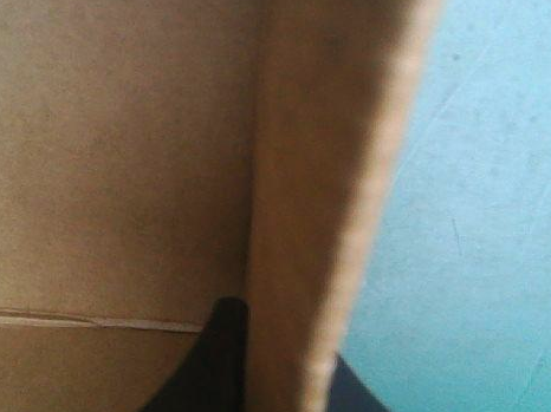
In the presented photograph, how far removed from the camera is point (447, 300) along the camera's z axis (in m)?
0.196

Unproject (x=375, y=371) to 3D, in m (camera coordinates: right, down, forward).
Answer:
(0.033, 0.055, 0.199)

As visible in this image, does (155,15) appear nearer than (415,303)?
Yes

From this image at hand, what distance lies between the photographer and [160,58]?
15.5cm

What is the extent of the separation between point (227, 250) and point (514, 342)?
10.4 cm

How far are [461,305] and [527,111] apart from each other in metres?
0.066

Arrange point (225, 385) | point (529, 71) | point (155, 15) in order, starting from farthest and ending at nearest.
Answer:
point (529, 71) → point (155, 15) → point (225, 385)

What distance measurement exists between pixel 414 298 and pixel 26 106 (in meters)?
0.132

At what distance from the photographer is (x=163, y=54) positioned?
155 millimetres

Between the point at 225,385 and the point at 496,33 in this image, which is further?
the point at 496,33

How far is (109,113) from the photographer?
158mm

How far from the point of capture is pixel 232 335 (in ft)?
0.331

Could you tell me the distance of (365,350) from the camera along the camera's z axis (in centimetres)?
19.7

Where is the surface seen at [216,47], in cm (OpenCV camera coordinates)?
(-1.6, -4.3, 15.6)

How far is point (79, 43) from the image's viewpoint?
6.03 inches

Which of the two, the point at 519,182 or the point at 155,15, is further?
the point at 519,182

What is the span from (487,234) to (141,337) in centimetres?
11.4

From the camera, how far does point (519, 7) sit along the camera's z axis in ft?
0.583

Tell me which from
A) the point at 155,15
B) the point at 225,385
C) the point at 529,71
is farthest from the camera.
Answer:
the point at 529,71

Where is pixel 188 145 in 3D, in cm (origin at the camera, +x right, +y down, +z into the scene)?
(-2.4, -1.7, 16.1)

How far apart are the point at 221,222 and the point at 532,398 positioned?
12.6 cm

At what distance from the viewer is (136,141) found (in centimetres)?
16.0

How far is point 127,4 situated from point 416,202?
0.105 metres
